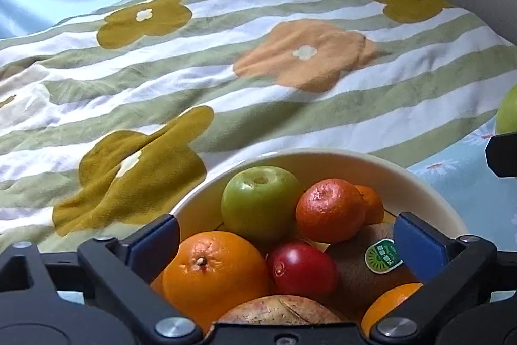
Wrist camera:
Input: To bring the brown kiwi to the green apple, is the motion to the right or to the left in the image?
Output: Left.
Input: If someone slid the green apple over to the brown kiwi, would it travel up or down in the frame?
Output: Down.
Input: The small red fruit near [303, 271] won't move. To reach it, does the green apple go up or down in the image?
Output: Down.
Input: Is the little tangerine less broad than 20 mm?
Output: No.
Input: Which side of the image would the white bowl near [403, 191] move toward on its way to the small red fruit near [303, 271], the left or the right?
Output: Left.
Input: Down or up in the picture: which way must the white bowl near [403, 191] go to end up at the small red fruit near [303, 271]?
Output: Down.
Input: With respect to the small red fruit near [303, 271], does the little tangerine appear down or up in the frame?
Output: Up.
